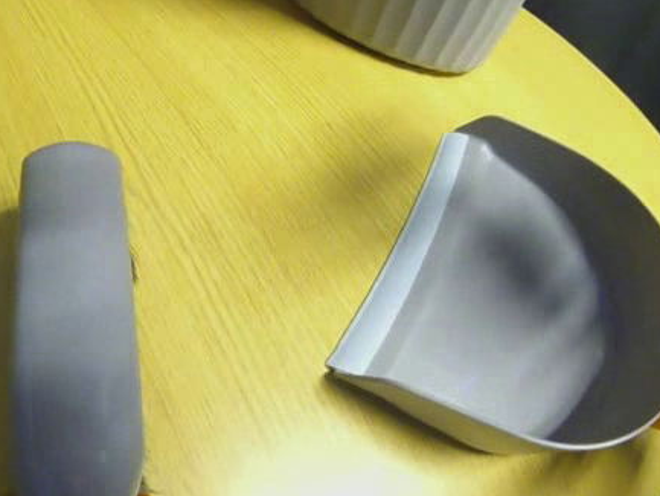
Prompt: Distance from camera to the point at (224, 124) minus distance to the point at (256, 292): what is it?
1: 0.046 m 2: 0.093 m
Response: 1

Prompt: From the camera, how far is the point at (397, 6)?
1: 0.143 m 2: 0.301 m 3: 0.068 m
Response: 2

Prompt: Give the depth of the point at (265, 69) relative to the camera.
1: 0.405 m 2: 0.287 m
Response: 2

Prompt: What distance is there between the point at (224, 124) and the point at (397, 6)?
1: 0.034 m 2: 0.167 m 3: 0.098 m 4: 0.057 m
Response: 2

